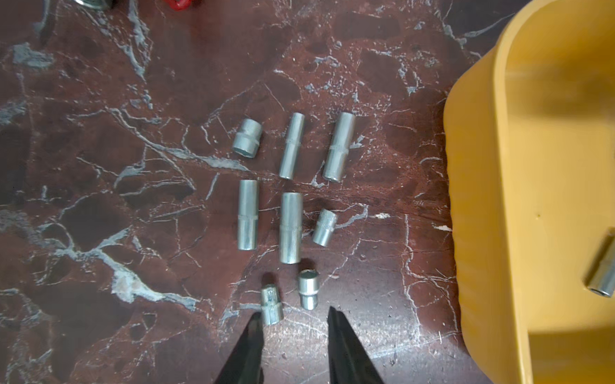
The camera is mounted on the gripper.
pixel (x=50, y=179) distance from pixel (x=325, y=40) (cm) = 23.7
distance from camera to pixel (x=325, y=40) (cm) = 18.8
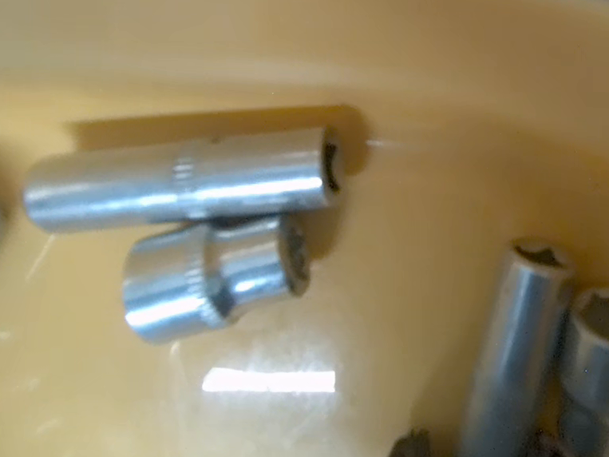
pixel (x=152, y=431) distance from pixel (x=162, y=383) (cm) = 1.0
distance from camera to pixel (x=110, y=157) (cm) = 9.8
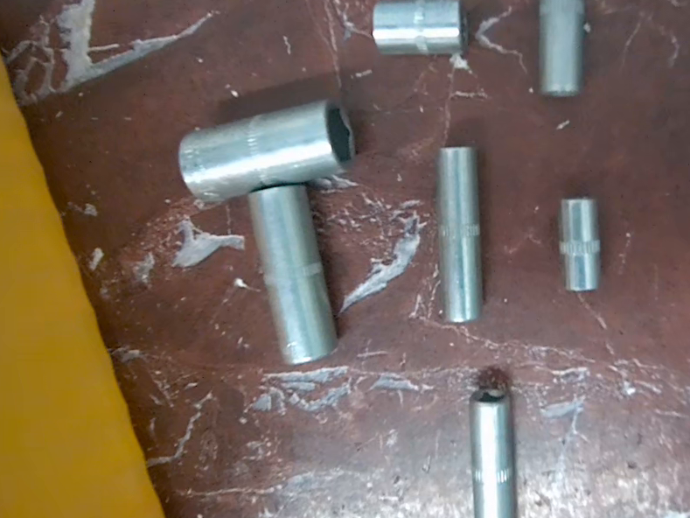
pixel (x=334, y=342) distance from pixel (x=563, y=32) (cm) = 10.6
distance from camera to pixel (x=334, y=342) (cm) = 18.4
